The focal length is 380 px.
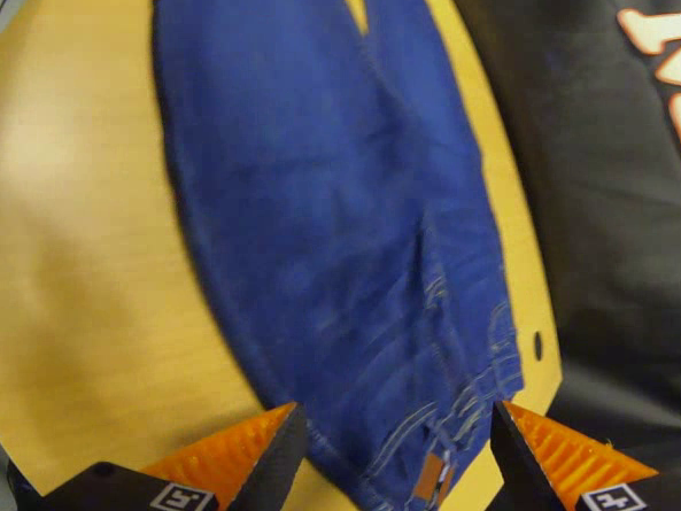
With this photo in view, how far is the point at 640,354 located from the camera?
531 millimetres

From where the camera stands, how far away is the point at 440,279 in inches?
12.82

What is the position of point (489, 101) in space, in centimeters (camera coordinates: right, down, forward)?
(27.9, -34.4, 61.5)

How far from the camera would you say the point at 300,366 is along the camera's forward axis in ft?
0.636

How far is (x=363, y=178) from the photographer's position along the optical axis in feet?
0.892

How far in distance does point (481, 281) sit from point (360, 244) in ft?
0.690

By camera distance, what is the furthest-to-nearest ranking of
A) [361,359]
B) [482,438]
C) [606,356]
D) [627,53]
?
[606,356]
[627,53]
[482,438]
[361,359]

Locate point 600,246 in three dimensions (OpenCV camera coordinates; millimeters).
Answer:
(467, -19, 546)

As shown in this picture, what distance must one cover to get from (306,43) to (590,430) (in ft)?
3.180

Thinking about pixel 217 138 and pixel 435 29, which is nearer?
pixel 217 138

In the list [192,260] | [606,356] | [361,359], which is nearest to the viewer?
[192,260]

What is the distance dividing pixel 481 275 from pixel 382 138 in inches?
8.50

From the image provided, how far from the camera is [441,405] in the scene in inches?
10.72

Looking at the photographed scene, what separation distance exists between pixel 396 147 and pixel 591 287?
52.9 cm

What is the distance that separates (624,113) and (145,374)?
738mm

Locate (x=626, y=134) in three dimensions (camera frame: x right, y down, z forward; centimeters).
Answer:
(48.4, -24.4, 46.2)

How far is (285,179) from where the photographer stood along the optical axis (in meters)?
0.215

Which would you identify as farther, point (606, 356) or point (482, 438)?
point (606, 356)

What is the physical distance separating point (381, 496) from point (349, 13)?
18.58 inches

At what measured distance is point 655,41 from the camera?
14.15 inches

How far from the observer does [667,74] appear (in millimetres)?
367

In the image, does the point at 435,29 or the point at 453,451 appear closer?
the point at 453,451

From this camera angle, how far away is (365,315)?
9.51 inches
